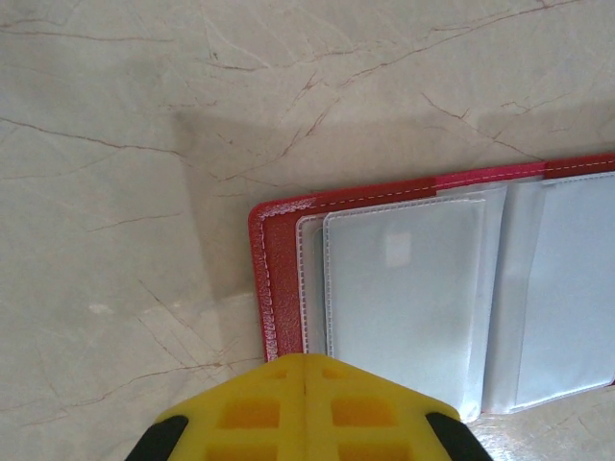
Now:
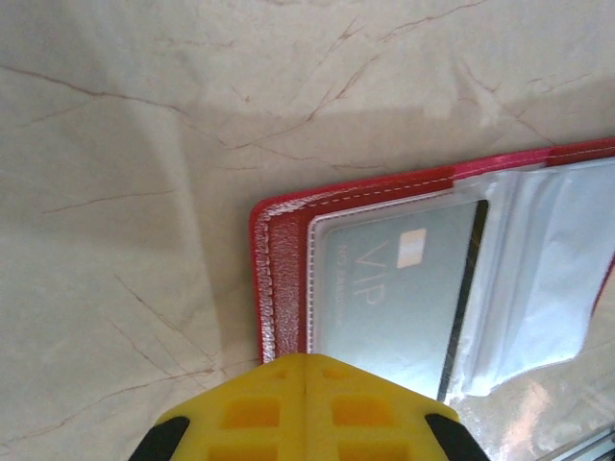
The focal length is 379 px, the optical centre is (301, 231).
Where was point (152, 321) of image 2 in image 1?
[168, 317]
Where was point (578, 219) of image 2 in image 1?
[578, 232]
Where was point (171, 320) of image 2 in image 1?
[183, 318]
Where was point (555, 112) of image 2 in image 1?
[538, 131]
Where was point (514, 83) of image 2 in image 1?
[483, 108]
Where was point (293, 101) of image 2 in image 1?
[269, 140]
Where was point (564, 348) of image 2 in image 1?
[598, 371]
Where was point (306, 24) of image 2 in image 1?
[273, 82]
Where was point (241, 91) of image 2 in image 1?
[226, 136]
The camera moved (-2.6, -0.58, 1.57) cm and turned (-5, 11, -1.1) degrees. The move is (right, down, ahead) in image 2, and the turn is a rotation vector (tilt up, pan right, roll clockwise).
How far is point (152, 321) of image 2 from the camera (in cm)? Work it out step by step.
In image 1: (168, 317)
Lens distortion: small
Corrected for the turn = (168, 317) rotated by (5, -11, 1.1) degrees = (81, 286)
Parallax in x = 81 - 152 = -71 px
Pixels from centre = 81 - 301 = -220 px
Depth = (focal length * move right - pixels from centre * move ahead) / parallax = (379 * (-2.6) - (-220) * 1.57) / (-71) = (-985.4 - (-345.4)) / (-71) = -640 / (-71) = 9.0 cm
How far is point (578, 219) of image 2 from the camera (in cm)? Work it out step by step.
In image 1: (578, 232)
Lens distortion: small
Corrected for the turn = (578, 232) rotated by (5, -11, 1.1) degrees = (480, 205)
Parallax in x = 480 - 578 = -98 px
Pixels from centre = 480 - 301 = 179 px
Depth = (focal length * move right - pixels from centre * move ahead) / parallax = (379 * (-2.6) - 179 * 1.57) / (-98) = (-985.4 - 281.03) / (-98) = -1266.43 / (-98) = 12.9 cm
